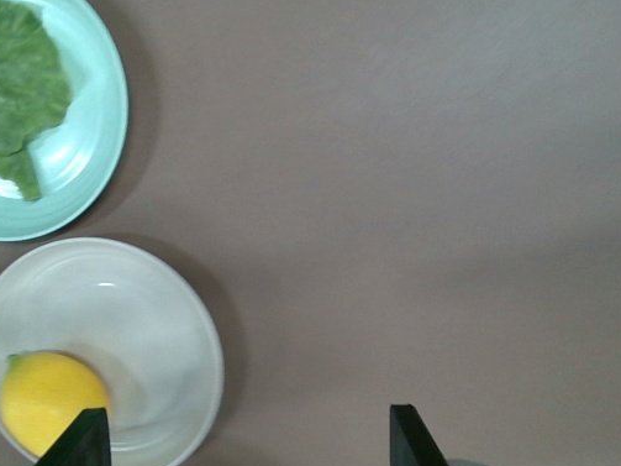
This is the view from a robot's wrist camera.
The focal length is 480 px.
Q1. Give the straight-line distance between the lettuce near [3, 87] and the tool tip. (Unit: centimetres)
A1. I estimate 32.2 centimetres.

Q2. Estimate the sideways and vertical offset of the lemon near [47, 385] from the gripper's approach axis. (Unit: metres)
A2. Move 0.155 metres left and 0.065 metres down.

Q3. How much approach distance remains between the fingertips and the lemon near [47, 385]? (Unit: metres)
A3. Approx. 0.170 metres.

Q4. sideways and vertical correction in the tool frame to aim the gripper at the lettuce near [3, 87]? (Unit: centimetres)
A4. Go 19.5 centimetres left and 14.9 centimetres up.

